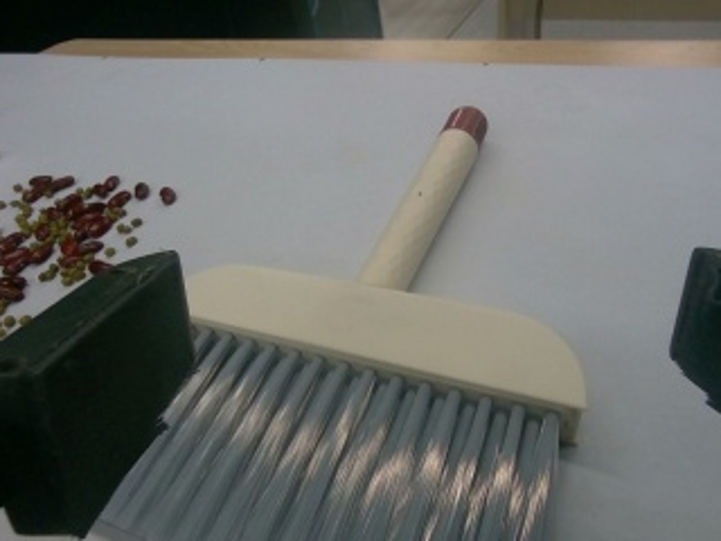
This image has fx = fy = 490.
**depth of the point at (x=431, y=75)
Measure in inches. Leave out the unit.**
14.2

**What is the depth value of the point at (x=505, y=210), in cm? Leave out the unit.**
23.0

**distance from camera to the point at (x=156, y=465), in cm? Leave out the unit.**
16.3

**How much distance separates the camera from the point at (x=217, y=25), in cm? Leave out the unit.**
135.1

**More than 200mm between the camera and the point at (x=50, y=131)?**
Yes

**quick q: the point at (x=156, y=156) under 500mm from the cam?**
Yes

